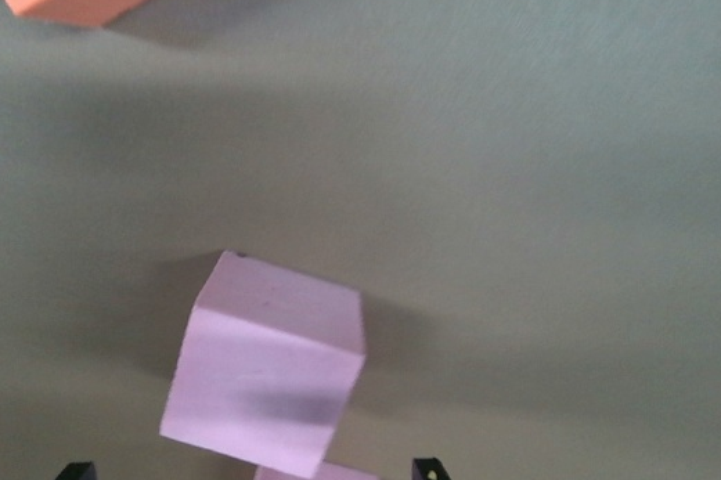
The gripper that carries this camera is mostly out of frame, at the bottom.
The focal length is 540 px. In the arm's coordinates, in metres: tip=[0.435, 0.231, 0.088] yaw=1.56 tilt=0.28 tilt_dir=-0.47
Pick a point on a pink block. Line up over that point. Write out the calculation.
Pink block: at (270, 363)
Going straight down, the gripper lands at: (272, 399)
Offset right in the image ~ -0.001 m
Offset up in the image ~ 0.015 m
Image right, in the arm's axes = (cos(yaw), sin(yaw)) = (cos(1.56), sin(1.56)) = (0.011, 1.000)
Image up, in the arm's axes = (-sin(yaw), cos(yaw)) = (-1.000, 0.011)
Move = offset right * image right + offset up * image up = -0.001 * (0.011, 1.000) + 0.015 * (-1.000, 0.011) = (-0.015, -0.001) m
Goal = tip + move = (0.435, 0.231) + (-0.015, -0.001) = (0.420, 0.230) m
Length of the move = sqrt((-0.015)**2 + (-0.001)**2) = 0.015 m
Lined up already (within 0.02 m)? 0.015 < 0.02, so yes
